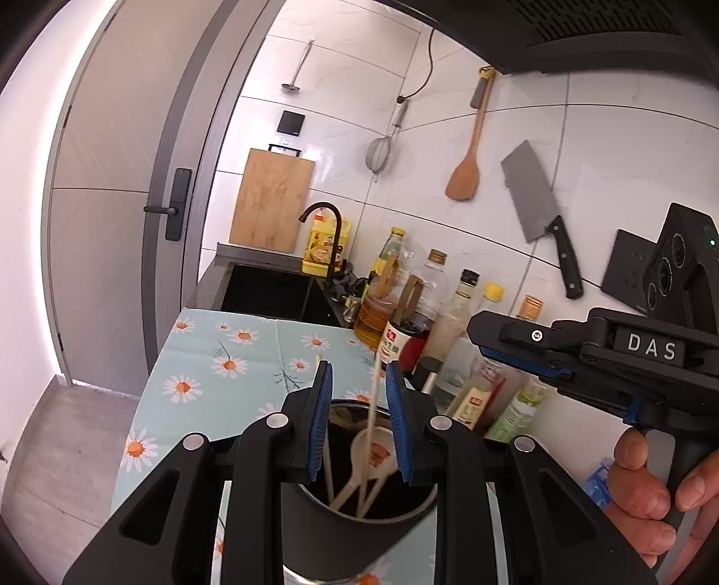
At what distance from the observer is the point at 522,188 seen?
0.396 m

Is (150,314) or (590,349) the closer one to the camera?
(590,349)

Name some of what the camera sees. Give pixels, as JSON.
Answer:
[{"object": "dark cylindrical utensil holder", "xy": [355, 536]}, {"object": "cream-coloured spoon", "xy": [358, 454]}]

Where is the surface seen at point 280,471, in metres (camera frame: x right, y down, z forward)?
(-0.022, 0.047, 0.064)

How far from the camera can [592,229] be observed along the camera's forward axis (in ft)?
0.927

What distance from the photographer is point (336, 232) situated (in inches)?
36.49

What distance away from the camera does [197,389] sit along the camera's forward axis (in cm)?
34.4

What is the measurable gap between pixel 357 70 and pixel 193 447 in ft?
4.013

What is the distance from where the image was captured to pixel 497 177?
0.464 meters

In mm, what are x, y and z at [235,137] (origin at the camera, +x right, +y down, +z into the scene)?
(-458, -595, 811)

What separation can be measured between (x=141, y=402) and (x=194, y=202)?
0.846 meters

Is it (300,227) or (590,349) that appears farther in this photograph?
(300,227)

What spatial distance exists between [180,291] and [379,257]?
2.748 ft

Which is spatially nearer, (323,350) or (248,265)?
(323,350)

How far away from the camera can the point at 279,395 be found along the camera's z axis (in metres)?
0.398

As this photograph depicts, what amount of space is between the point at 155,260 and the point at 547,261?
48.96 inches

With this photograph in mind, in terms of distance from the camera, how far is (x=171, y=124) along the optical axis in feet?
2.305

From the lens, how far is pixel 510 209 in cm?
43.3
